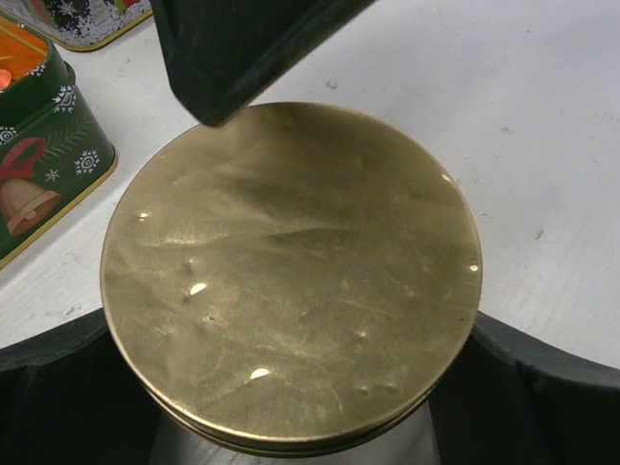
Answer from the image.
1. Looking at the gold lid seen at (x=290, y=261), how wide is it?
~7.8 cm.
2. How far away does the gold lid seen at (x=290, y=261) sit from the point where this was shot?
~8.7 cm.
